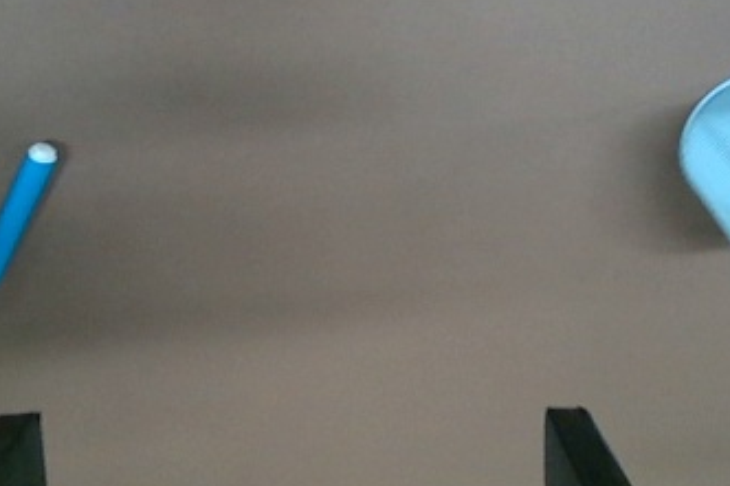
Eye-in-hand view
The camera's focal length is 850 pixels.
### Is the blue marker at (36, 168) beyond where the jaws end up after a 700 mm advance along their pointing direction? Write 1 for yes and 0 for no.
0

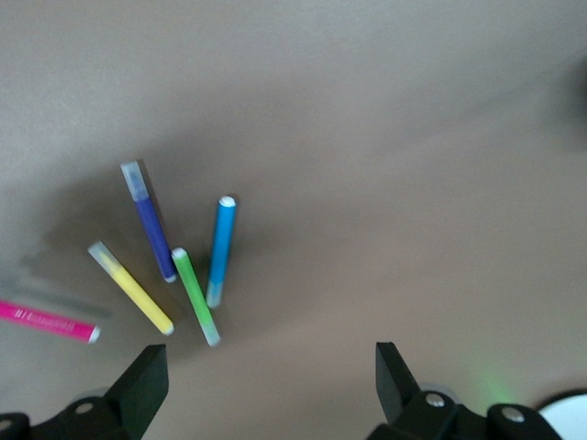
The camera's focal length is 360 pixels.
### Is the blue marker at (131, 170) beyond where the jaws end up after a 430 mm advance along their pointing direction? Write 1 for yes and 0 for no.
0

